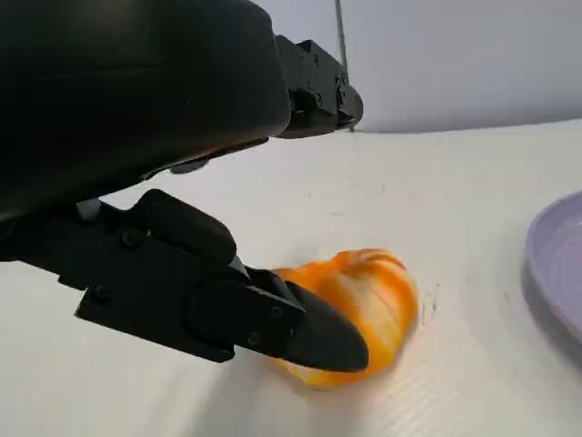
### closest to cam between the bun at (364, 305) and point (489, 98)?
Should be the bun at (364, 305).

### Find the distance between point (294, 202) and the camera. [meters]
I'd estimate 0.398m.

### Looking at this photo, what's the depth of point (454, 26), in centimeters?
Point (454, 26) sits about 40.6cm away.

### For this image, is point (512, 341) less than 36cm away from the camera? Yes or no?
yes

